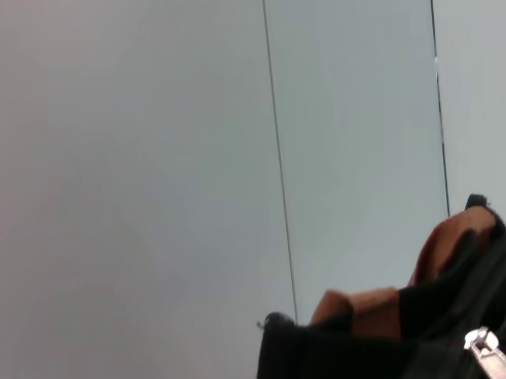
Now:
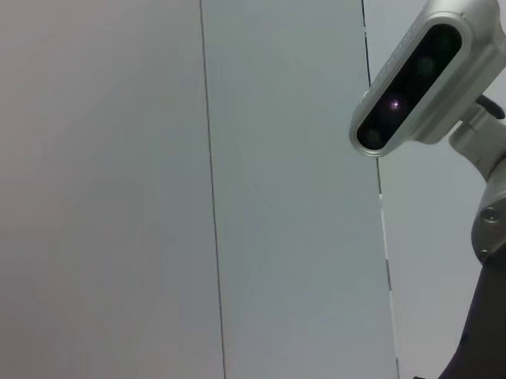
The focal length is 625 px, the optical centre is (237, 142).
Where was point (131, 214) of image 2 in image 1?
[191, 66]
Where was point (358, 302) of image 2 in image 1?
[411, 151]
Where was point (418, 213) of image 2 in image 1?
[473, 62]
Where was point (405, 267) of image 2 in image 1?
[458, 117]
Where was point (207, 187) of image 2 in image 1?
[262, 40]
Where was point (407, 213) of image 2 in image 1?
[462, 63]
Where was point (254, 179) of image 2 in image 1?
[308, 31]
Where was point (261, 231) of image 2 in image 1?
[316, 83]
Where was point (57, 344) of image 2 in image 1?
[135, 185]
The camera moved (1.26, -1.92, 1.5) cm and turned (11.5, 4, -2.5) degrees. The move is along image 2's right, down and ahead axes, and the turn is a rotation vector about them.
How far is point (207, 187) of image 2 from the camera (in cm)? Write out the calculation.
Same point in image 1: (262, 40)
Lens distortion: small
Without the rotation = (262, 40) rotated by (-11.5, -4, 2.5) degrees = (220, 167)
Disparity in y = 167 - 187 = -20 px
Pixels from centre = 167 - 142 = 25 px
Depth = (focal length × move down - pixels from centre × move ahead) / disparity = (625 × (-1.92) - 25 × 1.5) / (-20) = (-1200 - 37.5) / (-20) = -1237.5 / (-20) = 61.9 cm
